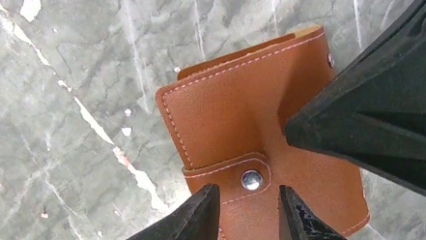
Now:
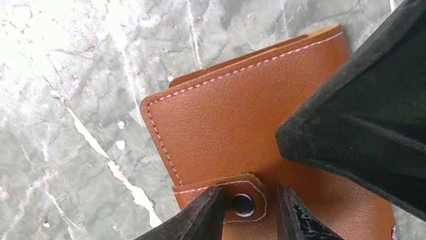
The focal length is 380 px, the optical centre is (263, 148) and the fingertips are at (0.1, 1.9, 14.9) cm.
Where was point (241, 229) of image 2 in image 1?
[246, 203]
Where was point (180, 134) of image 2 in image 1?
[192, 120]
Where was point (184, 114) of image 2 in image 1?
[196, 102]
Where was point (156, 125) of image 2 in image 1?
[171, 113]
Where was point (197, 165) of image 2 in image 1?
[208, 149]
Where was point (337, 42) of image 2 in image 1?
[321, 39]
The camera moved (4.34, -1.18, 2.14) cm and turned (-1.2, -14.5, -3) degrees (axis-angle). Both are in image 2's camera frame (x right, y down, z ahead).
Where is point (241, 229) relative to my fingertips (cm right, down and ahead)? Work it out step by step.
Match in image 1: (246, 203)
Lens distortion: small
With the camera's turn undone = (246, 203) rotated by (1.2, 14.5, 3) degrees = (340, 197)
Disparity in x = 340 − 241 = 99 px
Pixels from centre = 340 − 263 = 77 px
Depth = (focal length × move right − pixels from centre × move ahead) ÷ disparity = (380 × 4.34 − 77 × 2.14) ÷ 99 = (1649.2 − 164.78) ÷ 99 = 1484.42 ÷ 99 = 15.0 cm
Right of the camera = (x − centre x) × depth ÷ focal length = (241 − 263) × 15.0 ÷ 380 = -0.9 cm
Down from the camera = (y − centre y) × depth ÷ focal length = (229 − 148) × 15.0 ÷ 380 = 3.2 cm
Offset = (right, down, depth) − fingertips = (-0.9, 3.2, 15.0) − (0.1, 1.9, 14.9) = (-1.0, 1.3, 0.1) cm
Between the fingers? yes
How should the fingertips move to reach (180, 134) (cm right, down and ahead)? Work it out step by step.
Match in image 1: (192, 120)
Lens distortion: small
With the camera's turn undone = (192, 120) rotated by (1.2, 14.5, 3) degrees = (291, 111)
Disparity in x = 291 − 180 = 111 px
Pixels from centre = 291 − 263 = 28 px
Depth = (focal length × move right − pixels from centre × move ahead) ÷ disparity = (380 × 4.34 − 28 × 2.14) ÷ 111 = (1649.2 − 59.92) ÷ 111 = 1589.28 ÷ 111 = 14.3 cm
Right of the camera = (x − centre x) × depth ÷ focal length = (180 − 263) × 14.3 ÷ 380 = -3.1 cm
Down from the camera = (y − centre y) × depth ÷ focal length = (134 − 148) × 14.3 ÷ 380 = -0.5 cm
Offset = (right, down, depth) − fingertips = (-3.1, -0.5, 14.3) − (0.1, 1.9, 14.9) = (-3.2, -2.4, -0.6) cm
Between the fingers? no
